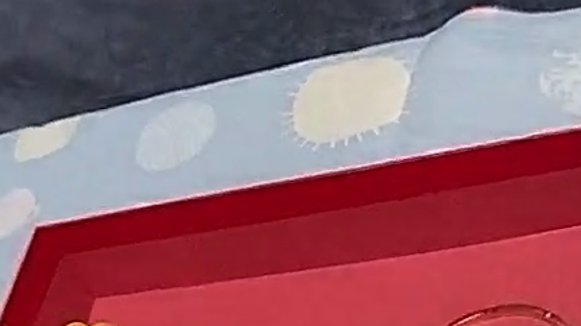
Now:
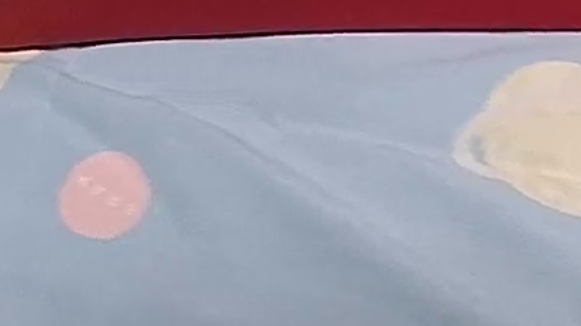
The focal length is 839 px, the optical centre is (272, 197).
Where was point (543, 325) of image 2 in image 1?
out of view
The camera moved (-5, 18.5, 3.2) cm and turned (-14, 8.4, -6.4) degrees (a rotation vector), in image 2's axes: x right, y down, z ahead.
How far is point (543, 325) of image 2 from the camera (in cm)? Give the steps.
In image 1: out of view, so can't triangulate
Estimated depth ≈ 13.1 cm
